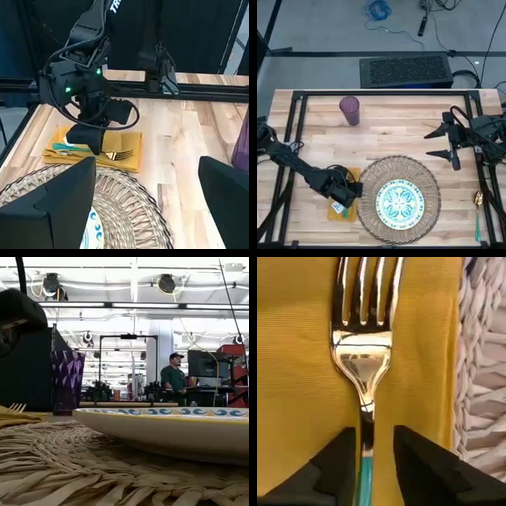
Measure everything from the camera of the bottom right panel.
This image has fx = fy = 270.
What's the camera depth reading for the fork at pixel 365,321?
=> 10 centimetres
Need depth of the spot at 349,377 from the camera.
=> 11 centimetres
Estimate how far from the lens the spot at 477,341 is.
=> 13 centimetres
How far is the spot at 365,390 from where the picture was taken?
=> 11 centimetres
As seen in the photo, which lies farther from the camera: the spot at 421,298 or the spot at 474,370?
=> the spot at 474,370
